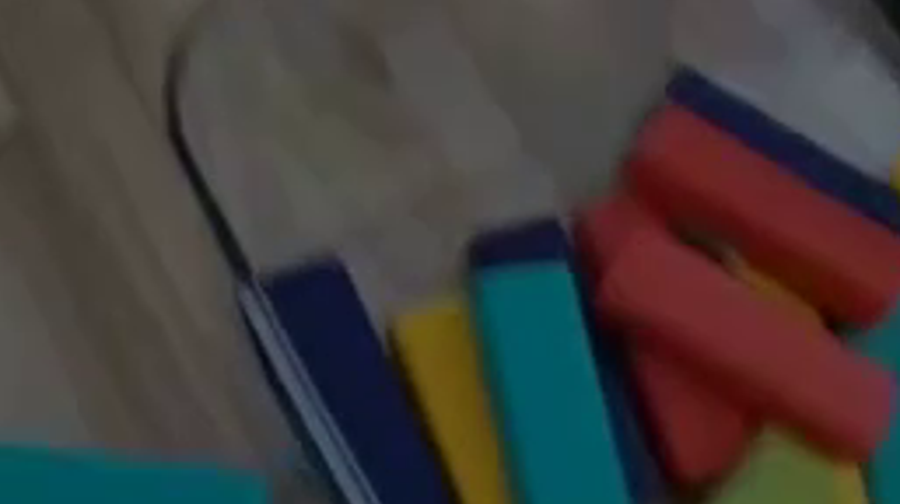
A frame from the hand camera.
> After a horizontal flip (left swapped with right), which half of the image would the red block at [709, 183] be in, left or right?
left
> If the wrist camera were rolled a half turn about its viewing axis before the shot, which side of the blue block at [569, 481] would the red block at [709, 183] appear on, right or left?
left
